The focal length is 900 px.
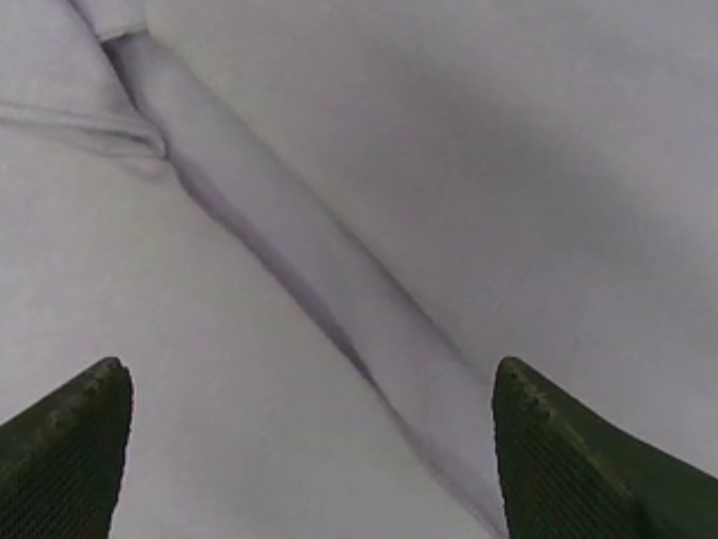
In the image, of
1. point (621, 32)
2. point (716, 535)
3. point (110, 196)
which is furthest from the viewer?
point (110, 196)

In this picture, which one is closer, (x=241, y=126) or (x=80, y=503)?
(x=80, y=503)

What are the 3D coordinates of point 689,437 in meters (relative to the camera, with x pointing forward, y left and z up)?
(0.224, -0.082, -0.042)

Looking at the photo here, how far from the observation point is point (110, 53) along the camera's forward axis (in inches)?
9.14

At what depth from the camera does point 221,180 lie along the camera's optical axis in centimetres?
23.6

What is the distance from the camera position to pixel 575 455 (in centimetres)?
10.4

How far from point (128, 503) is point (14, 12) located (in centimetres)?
13.8

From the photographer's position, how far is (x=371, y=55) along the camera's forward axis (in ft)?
0.740

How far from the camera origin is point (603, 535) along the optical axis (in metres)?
0.094

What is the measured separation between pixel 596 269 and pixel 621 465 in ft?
0.424

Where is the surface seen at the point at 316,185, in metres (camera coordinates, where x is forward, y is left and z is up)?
(0.228, 0.011, 0.022)

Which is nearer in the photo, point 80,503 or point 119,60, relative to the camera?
point 80,503

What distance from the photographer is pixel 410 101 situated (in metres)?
0.225

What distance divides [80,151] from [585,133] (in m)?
0.129

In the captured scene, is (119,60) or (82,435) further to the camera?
(119,60)

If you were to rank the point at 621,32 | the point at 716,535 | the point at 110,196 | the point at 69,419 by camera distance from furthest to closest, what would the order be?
1. the point at 110,196
2. the point at 621,32
3. the point at 69,419
4. the point at 716,535

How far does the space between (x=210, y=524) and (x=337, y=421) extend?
0.049 meters

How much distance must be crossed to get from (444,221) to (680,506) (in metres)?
0.144

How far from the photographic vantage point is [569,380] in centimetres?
22.8

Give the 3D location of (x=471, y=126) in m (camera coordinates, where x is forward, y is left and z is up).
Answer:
(0.224, -0.028, 0.036)

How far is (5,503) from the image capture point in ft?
0.299

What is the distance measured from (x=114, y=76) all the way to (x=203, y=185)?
3.6 centimetres

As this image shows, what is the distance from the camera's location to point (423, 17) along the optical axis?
22.2 centimetres
